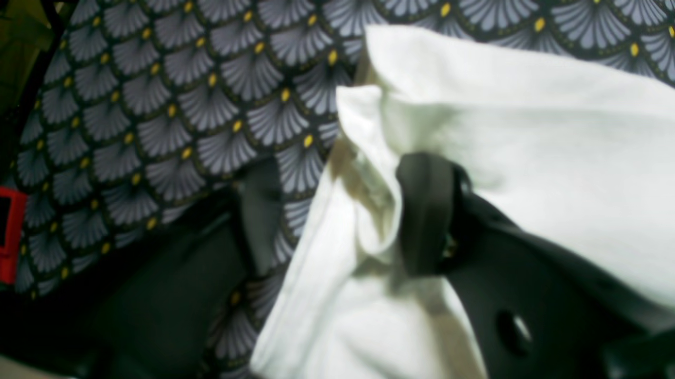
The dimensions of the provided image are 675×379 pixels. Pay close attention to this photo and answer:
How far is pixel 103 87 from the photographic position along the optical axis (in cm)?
15.5

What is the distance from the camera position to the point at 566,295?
56mm

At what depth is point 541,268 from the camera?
6.1cm

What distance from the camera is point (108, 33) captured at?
0.157 m

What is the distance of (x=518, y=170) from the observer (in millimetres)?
115

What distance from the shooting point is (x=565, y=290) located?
5.6cm

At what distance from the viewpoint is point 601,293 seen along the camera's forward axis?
0.052 meters

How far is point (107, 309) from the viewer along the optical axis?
0.051 meters

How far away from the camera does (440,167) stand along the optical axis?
85 millimetres
